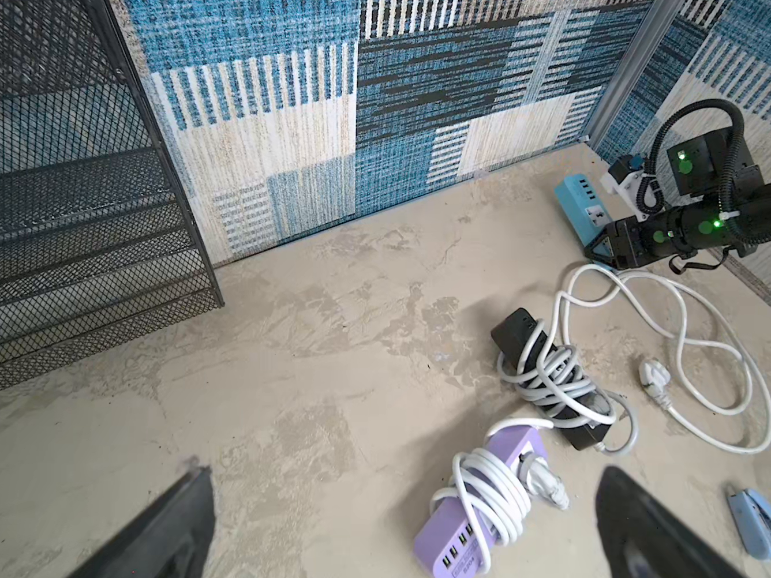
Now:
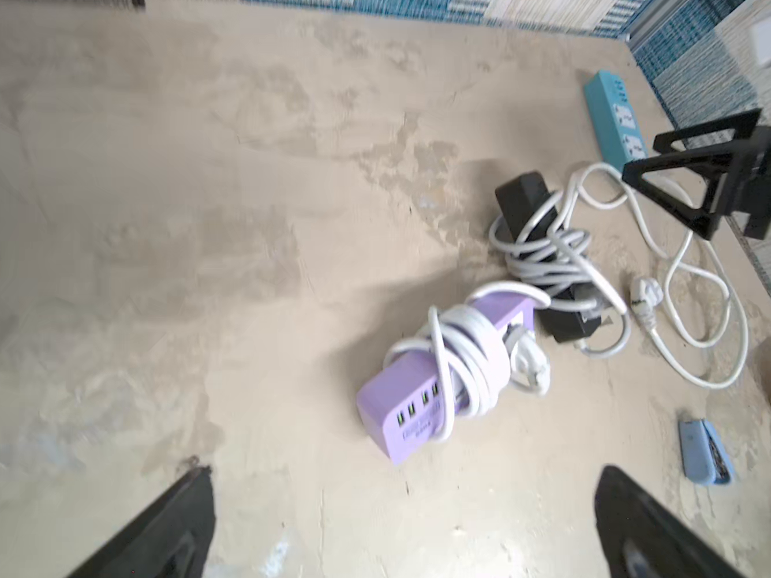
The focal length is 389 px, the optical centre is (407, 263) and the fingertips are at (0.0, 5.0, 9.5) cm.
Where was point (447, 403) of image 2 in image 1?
[480, 539]
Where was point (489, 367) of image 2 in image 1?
[506, 502]
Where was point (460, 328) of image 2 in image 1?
[478, 472]
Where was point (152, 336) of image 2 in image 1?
[260, 531]
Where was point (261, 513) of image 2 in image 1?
out of view
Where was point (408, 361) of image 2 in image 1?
[445, 508]
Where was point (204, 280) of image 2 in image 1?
[288, 475]
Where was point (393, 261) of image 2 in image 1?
[423, 415]
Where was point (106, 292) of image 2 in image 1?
[226, 504]
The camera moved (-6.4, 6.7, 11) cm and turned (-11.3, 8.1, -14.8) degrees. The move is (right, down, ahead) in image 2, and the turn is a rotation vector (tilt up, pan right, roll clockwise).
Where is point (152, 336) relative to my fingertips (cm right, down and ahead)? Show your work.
In image 1: (260, 531)
Lens distortion: small, but non-square pixels can throw off triangulation
Estimated depth ≈ 26.4 cm
Right of the camera ≈ -17.3 cm
Down from the camera ≈ 4.7 cm
Offset = (right, down, depth) - fingertips = (-17.3, 4.7, 26.4) - (0.0, 5.0, 9.5) = (-17.3, -0.3, 16.9) cm
If I closed now, would that point be between the fingertips? no
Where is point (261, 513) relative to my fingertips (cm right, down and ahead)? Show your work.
In image 1: out of view, so can't triangulate
Estimated depth ≈ 25.3 cm
Right of the camera ≈ -9.5 cm
Down from the camera ≈ 15.2 cm
Offset = (right, down, depth) - fingertips = (-9.5, 15.2, 25.3) - (0.0, 5.0, 9.5) = (-9.5, 10.2, 15.8) cm
If I closed now, would that point be between the fingertips? no
